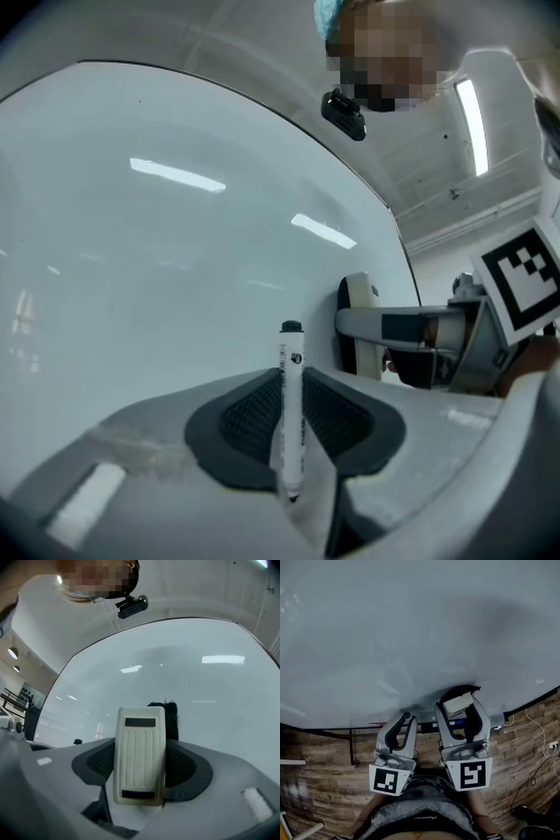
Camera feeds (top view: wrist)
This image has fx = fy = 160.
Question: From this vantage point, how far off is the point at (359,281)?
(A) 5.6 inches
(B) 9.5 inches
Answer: A

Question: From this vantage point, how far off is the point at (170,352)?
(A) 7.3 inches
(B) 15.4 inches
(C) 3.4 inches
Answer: C

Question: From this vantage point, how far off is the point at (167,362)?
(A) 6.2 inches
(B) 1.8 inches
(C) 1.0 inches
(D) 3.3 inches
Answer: D

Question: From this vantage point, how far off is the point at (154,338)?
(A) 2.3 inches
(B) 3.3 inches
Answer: B

